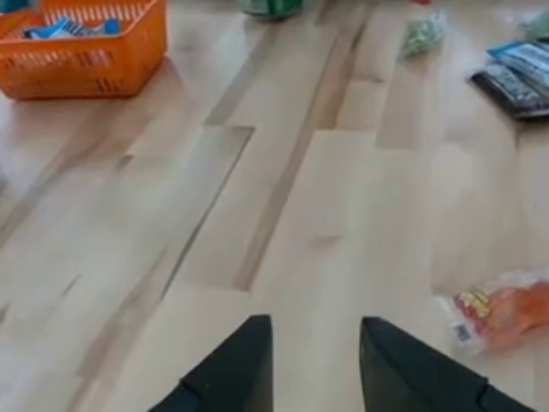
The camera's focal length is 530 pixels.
Q1. How far past the fingertips, in the pointing direction, is the orange-wrapped candy at (x=517, y=304)?
A1. approx. 0.107m

Q2. left or right of the jaws: the orange-wrapped candy at (x=517, y=304)
A2. right

